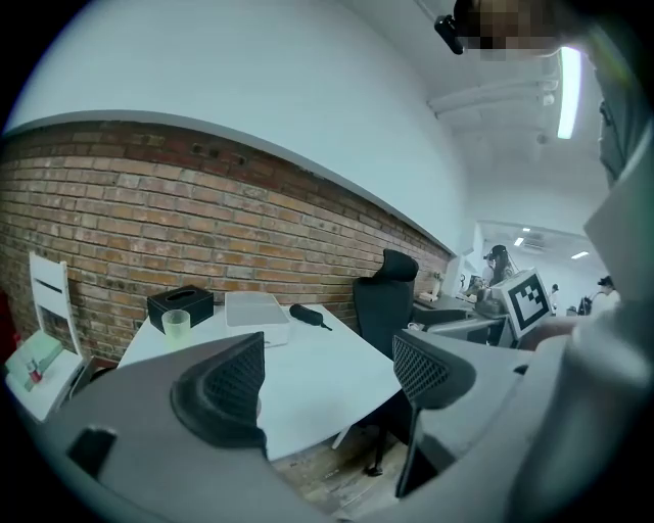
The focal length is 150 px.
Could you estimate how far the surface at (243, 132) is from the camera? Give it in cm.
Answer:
Approximately 39 cm.
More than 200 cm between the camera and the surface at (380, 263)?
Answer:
no
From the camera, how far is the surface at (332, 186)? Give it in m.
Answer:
I'd say 0.78 m.
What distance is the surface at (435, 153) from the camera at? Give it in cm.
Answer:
Somewhere near 116 cm.
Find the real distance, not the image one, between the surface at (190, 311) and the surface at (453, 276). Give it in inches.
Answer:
Around 124 in, point to point.
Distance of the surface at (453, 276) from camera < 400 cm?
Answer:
yes
